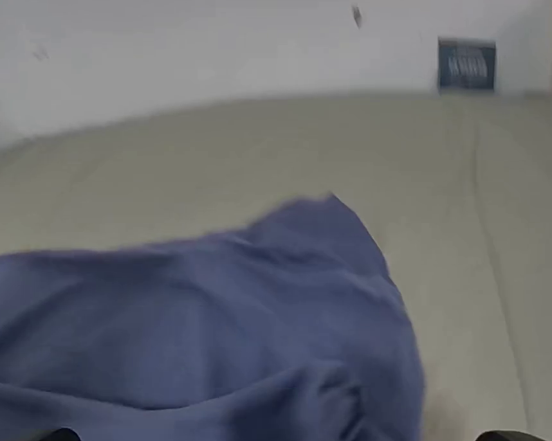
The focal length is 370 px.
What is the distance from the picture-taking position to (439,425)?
0.225 metres

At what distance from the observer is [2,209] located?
638 mm

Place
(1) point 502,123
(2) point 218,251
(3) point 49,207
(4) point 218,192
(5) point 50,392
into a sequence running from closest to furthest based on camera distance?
(5) point 50,392 < (2) point 218,251 < (4) point 218,192 < (3) point 49,207 < (1) point 502,123

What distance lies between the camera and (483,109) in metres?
0.769

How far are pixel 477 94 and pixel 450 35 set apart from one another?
190 mm

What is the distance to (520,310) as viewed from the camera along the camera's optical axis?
0.296 m

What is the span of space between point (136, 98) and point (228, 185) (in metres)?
0.706

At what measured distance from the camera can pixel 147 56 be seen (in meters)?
0.987

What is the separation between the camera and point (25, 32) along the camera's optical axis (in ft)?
3.089

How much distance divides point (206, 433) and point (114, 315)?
6.90 inches

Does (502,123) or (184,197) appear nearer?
(184,197)

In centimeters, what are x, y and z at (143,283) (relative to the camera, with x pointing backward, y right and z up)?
(-37.4, -14.4, -6.6)

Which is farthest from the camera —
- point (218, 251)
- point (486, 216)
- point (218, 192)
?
point (218, 192)

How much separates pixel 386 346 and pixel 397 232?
6.87 inches

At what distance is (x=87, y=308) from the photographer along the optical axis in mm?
356

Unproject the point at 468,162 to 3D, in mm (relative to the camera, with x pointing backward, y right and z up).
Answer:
(-542, 312, 102)

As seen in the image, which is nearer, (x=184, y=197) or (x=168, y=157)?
(x=184, y=197)

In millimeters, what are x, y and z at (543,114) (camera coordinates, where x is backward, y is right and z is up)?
(-723, 651, 282)

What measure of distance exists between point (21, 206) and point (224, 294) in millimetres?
558

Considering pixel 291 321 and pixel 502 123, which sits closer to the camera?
pixel 291 321

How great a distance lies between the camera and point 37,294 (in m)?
0.372

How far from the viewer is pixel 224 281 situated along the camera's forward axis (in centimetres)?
35.3

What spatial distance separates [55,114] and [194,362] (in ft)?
3.902
